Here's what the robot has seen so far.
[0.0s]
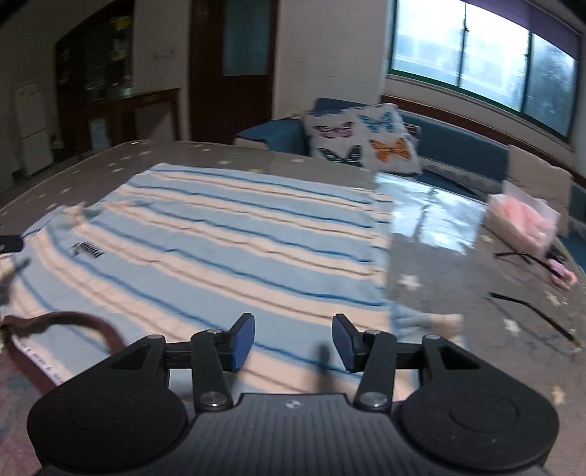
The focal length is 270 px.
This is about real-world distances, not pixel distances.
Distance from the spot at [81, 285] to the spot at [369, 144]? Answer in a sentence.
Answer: It's about 140.2 cm.
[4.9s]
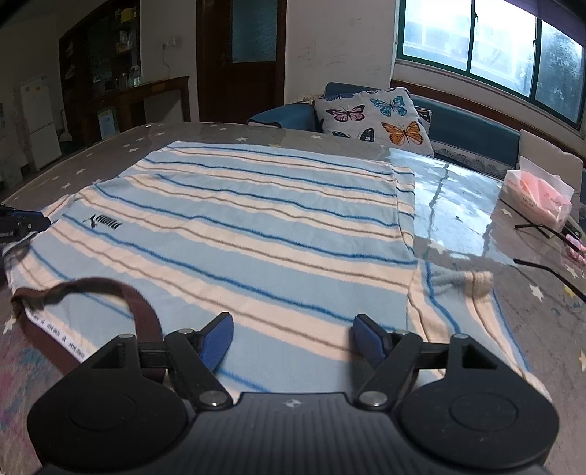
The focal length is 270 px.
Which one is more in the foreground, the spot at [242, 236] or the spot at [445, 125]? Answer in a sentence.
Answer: The spot at [242, 236] is closest.
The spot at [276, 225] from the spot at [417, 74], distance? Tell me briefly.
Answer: Best guess: 231.1 cm.
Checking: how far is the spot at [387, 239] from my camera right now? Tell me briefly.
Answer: Approximately 23.7 cm.
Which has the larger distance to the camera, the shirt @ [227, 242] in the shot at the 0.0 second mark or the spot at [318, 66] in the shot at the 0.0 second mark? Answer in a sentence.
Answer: It's the spot at [318, 66] in the shot at the 0.0 second mark.
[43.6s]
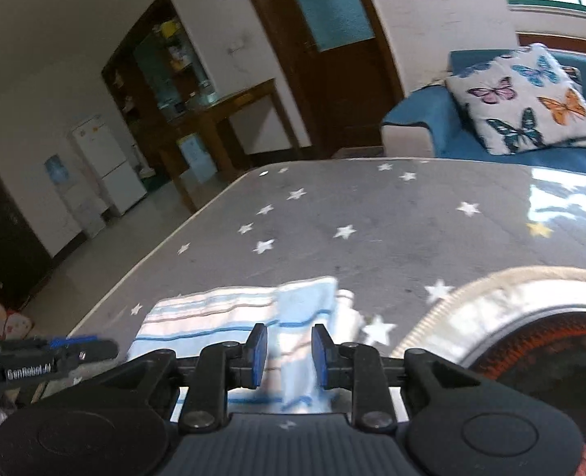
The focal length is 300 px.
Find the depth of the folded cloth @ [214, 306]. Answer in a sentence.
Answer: The depth is 24.4 cm.
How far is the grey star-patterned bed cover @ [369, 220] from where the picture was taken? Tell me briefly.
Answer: About 32.4 cm.
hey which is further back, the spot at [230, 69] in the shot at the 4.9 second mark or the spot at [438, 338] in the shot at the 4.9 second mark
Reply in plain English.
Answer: Farther: the spot at [230, 69] in the shot at the 4.9 second mark
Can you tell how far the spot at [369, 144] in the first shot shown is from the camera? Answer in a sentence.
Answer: The depth is 131.5 cm.
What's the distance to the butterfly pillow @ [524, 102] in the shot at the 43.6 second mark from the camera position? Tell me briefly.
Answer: 83.6 cm or so.
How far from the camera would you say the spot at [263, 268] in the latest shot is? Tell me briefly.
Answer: Maybe 32.4 cm.
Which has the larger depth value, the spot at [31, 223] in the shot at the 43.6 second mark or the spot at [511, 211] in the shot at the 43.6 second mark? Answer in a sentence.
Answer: The spot at [31, 223] in the shot at the 43.6 second mark is further.
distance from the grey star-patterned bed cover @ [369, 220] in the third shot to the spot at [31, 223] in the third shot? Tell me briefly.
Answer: Close to 441.8 cm.
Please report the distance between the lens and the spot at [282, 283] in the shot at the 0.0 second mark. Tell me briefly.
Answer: Somewhere near 23.7 cm.
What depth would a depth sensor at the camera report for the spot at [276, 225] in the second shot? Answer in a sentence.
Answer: Its depth is about 25.6 cm.
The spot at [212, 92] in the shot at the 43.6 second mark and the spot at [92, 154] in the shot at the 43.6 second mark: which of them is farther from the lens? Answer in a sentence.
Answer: The spot at [92, 154] in the shot at the 43.6 second mark is more distant.
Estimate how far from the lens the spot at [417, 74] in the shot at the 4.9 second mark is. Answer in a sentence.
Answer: I'd say 171.8 cm.
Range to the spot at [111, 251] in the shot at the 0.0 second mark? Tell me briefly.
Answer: 25.4 cm from the camera.
